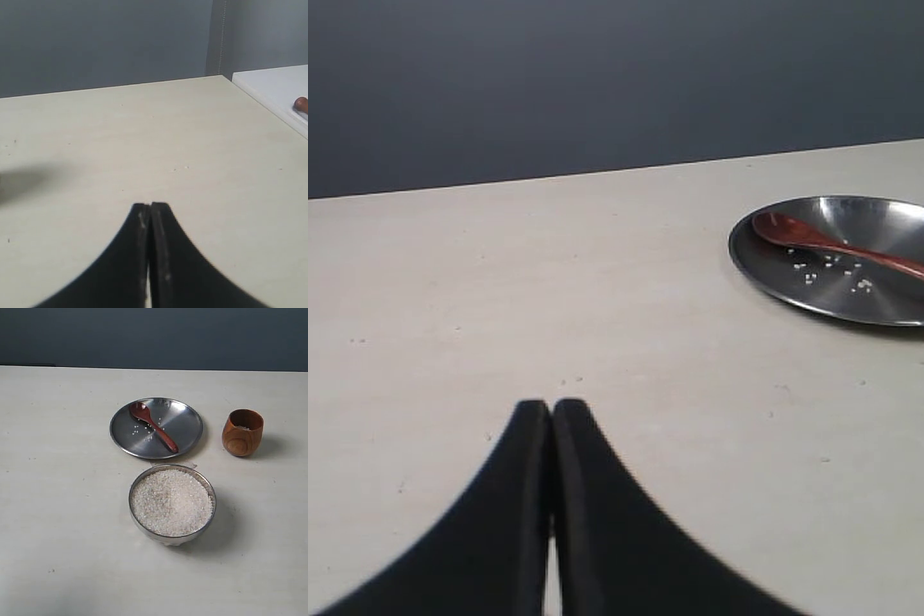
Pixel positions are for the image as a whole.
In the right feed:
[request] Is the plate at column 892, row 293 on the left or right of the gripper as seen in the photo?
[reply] Right
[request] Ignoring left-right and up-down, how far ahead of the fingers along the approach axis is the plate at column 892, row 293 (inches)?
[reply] 13.2 inches
